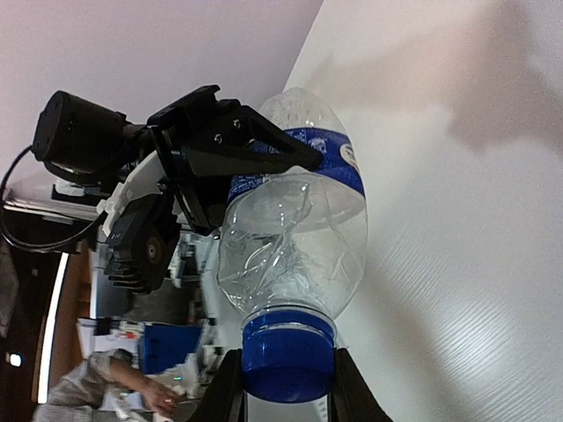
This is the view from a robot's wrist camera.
In 'the bottle located at [294, 232] is ___ the camera than the blue cap located at [288, 345]', which phrase, farther from or closer to, would make the sentence wrong?
closer to

Suppose scene points in front of the lens get negative z values. Which object's z is the maximum of the two, the blue cap located at [288, 345] or the bottle located at [294, 232]?
the blue cap

